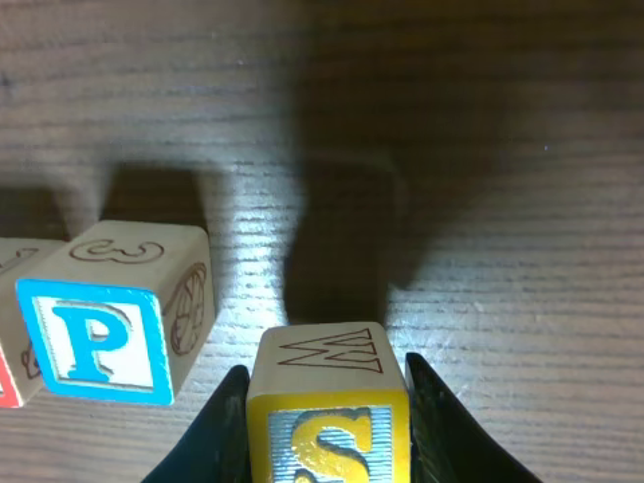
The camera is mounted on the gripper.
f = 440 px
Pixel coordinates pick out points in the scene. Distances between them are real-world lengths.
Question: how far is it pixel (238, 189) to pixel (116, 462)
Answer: approximately 11.3cm

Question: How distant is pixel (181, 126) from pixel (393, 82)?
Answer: approximately 4.8cm

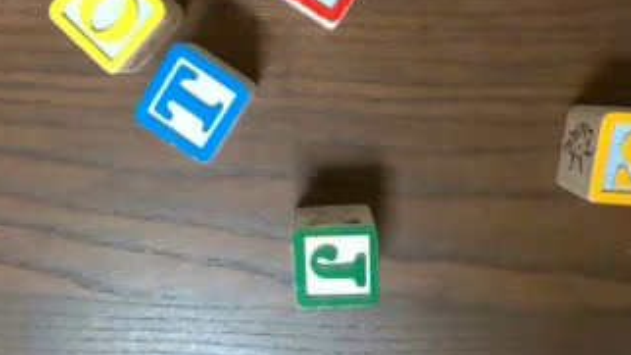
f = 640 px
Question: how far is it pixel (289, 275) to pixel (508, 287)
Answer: approximately 8.8cm

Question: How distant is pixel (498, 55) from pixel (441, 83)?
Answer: approximately 2.2cm

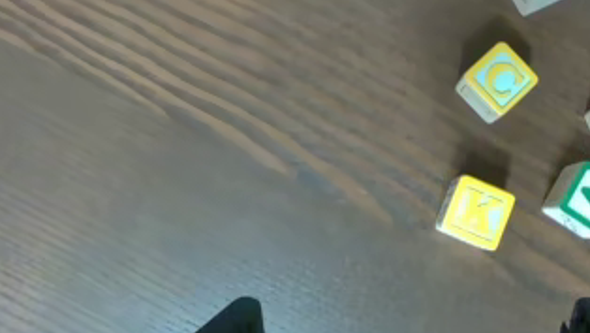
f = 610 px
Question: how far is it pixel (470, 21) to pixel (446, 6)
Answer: approximately 1.7cm

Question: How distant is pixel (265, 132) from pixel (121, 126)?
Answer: approximately 7.7cm

